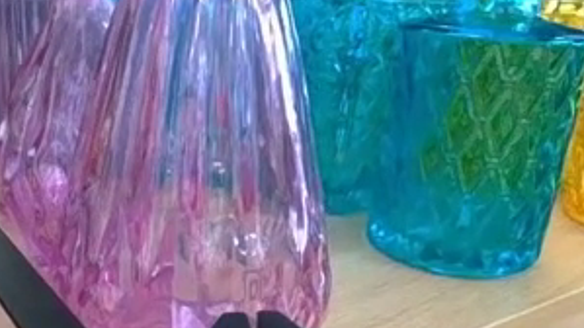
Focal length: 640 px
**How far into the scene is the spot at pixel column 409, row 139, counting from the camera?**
Approx. 9.1in

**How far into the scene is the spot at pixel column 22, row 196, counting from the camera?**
Approx. 7.1in

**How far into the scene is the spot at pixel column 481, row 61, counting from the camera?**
Approx. 8.5in

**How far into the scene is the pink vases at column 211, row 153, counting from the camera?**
Approx. 4.9in

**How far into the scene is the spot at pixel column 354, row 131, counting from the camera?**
Approx. 10.5in

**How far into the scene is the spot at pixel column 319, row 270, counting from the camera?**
Approx. 5.5in

